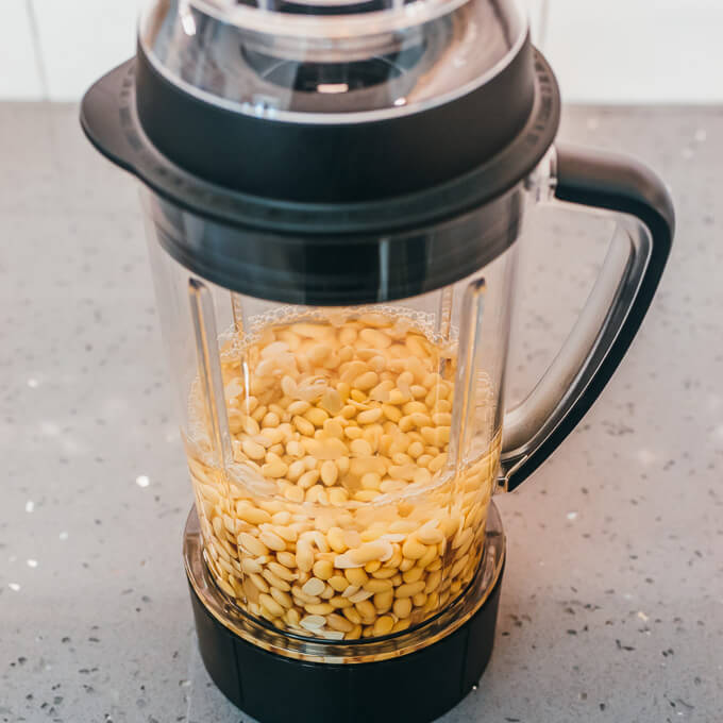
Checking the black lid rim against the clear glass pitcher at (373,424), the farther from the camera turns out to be the clear glass pitcher.
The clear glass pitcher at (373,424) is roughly 7 in across.
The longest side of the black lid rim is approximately 5 in.
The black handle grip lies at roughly 23 in from the camera.
